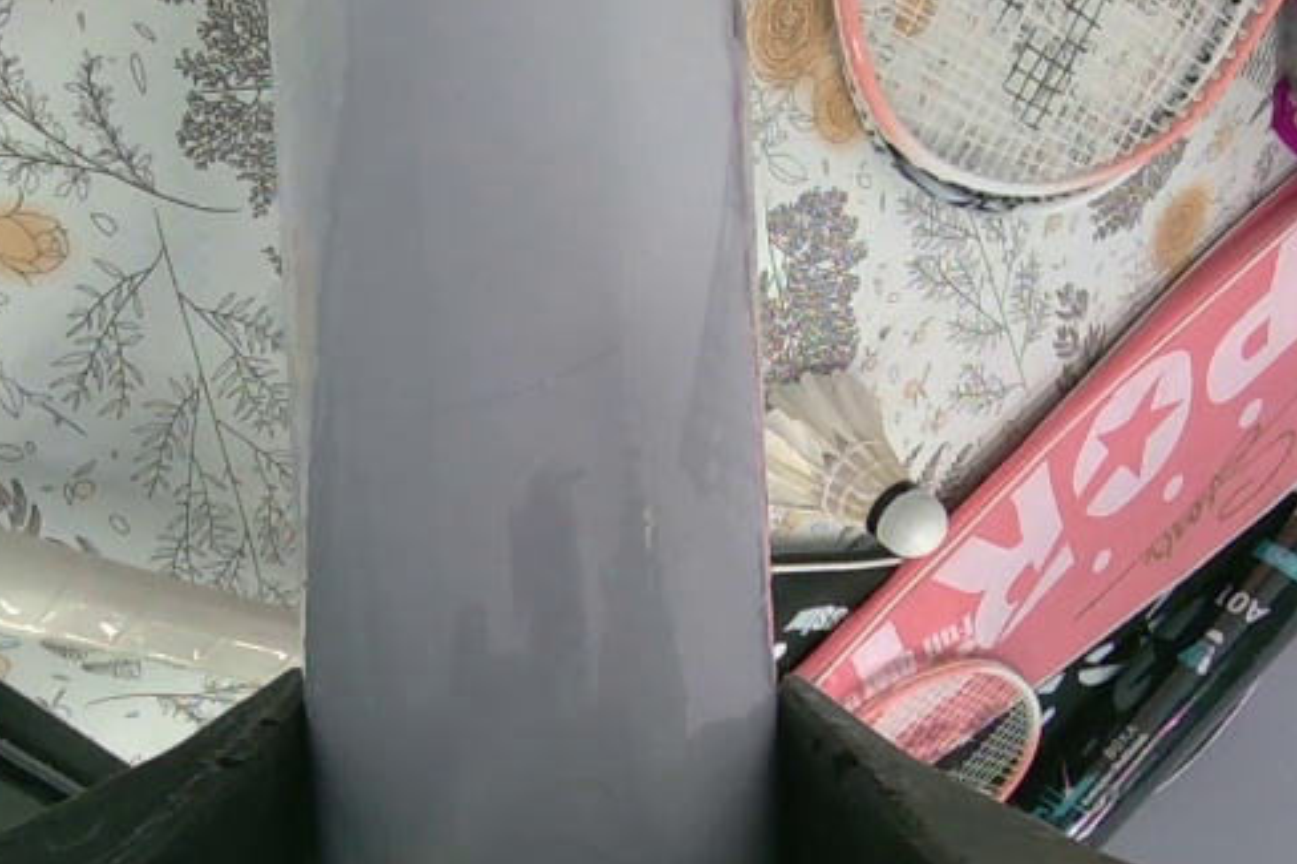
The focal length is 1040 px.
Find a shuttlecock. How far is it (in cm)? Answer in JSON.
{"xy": [835, 466], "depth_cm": 41.5}
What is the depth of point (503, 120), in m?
0.106
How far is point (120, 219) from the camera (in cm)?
27.3
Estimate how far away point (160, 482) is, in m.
0.317
